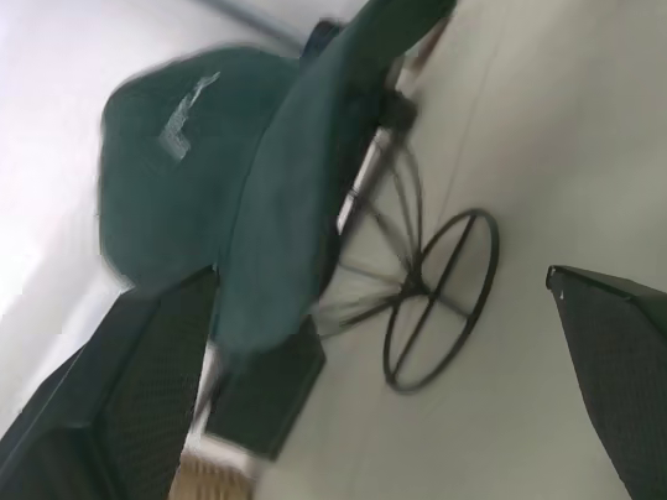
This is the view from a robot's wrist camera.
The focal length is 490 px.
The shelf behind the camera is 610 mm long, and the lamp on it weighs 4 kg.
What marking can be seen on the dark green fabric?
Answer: a small whitish mark
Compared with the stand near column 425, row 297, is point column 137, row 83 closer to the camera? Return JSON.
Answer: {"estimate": true}
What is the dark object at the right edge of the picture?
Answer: a gripper finger
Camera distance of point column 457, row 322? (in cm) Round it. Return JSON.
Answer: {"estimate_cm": 28}
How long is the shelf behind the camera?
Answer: 610 mm
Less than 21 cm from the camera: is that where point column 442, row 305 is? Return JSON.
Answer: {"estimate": false}
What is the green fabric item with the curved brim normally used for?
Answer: wearing on the head
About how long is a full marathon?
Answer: about 42 kilometres
